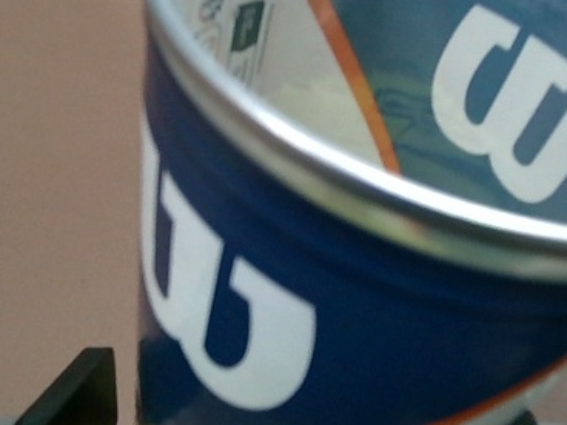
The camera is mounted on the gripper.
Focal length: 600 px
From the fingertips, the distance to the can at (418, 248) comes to 11.5 centimetres.
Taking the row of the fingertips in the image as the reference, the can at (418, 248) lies above it.
